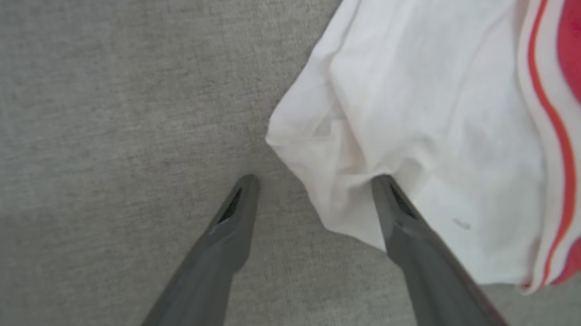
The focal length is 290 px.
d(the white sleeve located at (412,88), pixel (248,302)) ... 4 inches
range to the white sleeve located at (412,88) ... 4 inches
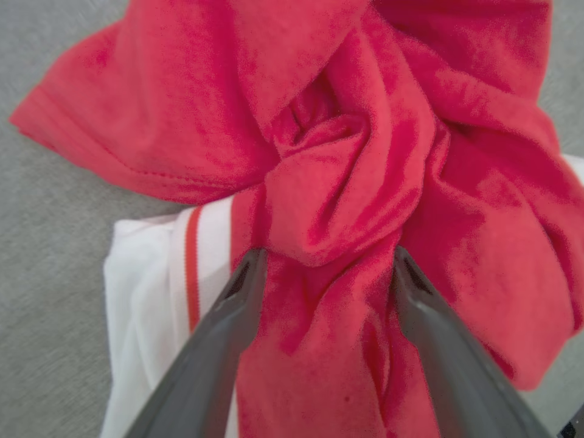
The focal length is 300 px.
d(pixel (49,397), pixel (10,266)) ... 2 inches
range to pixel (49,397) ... 5 inches
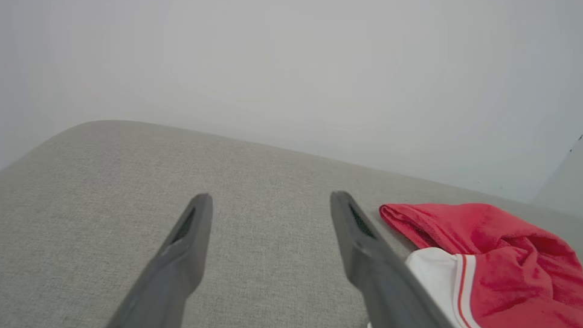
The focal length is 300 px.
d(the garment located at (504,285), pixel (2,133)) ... 37 inches
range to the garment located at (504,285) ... 10 inches
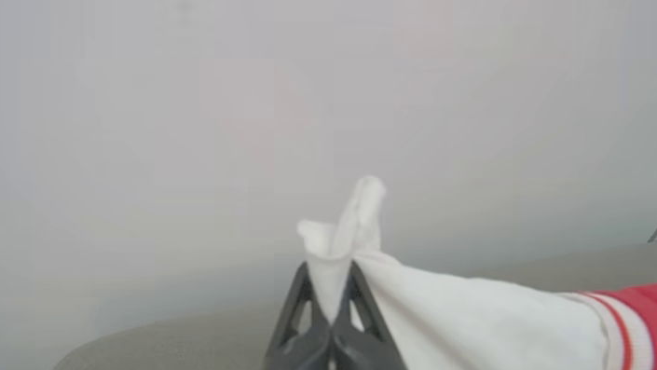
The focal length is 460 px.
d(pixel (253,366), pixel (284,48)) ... 14 inches
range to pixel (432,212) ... 26 inches
